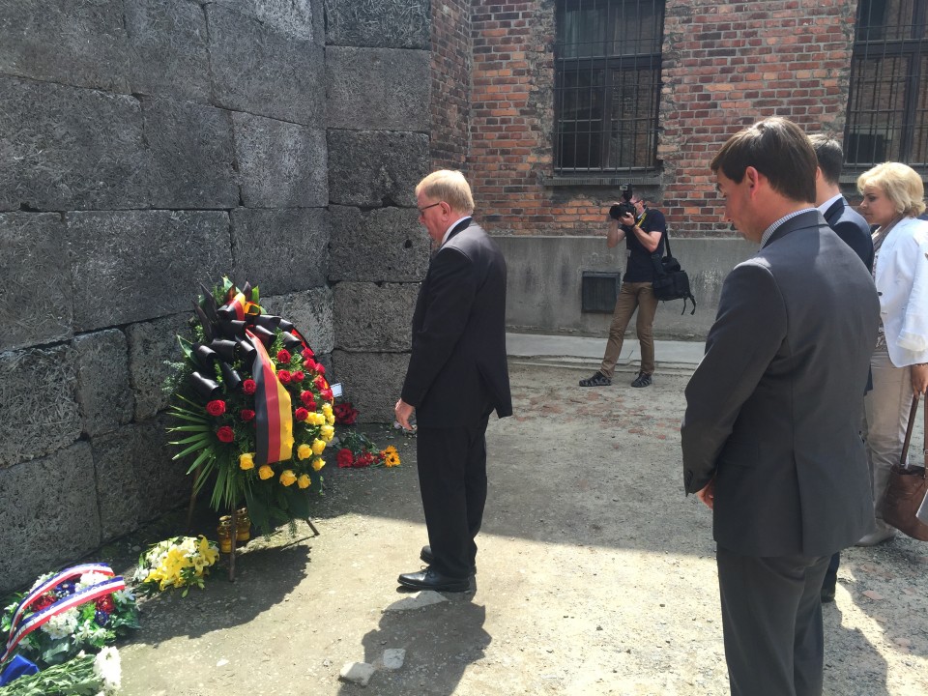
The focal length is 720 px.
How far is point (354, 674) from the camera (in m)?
2.930
